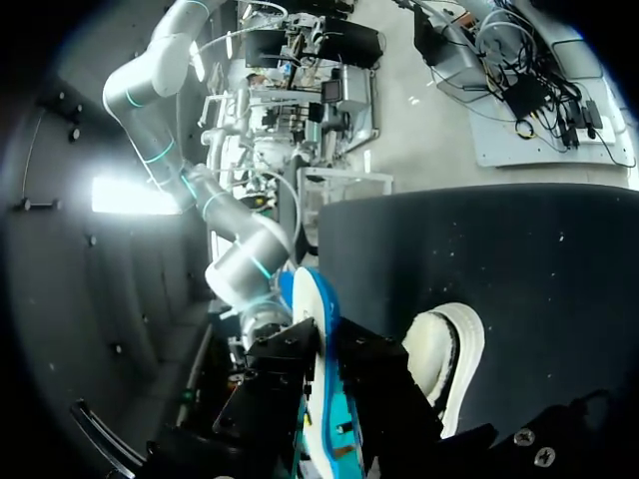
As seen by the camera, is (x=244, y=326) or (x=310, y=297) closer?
(x=310, y=297)

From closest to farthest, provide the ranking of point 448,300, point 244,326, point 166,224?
point 448,300 < point 244,326 < point 166,224

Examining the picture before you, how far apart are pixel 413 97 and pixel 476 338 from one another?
1500 mm

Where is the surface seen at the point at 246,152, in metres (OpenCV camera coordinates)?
(-0.823, -0.974, 1.928)

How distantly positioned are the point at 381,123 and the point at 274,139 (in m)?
2.568

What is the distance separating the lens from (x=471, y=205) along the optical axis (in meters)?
0.172

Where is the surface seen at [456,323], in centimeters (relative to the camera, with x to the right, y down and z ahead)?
(11.9, 7.1, 15.5)

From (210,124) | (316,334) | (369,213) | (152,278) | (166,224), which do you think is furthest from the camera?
(210,124)

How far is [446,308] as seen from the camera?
181 millimetres

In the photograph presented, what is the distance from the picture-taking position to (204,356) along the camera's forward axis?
3447mm

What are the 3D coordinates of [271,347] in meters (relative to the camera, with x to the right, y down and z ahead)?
(-0.023, 0.043, 0.079)

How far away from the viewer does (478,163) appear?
2.285 ft

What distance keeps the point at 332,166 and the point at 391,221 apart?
2.468 meters

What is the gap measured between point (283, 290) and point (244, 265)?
1230mm

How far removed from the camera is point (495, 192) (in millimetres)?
142

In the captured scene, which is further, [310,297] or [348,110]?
[348,110]

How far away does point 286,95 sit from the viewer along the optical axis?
158.4cm

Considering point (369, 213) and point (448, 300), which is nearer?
point (448, 300)

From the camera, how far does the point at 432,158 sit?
1.032 meters

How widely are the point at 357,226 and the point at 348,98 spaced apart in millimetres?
1535

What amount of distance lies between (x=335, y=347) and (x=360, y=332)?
0.014 m

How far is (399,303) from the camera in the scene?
0.299 m

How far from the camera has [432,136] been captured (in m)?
0.999
